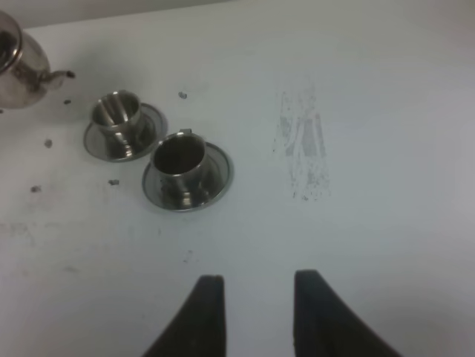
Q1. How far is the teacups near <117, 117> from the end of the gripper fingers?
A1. 17.3 inches.

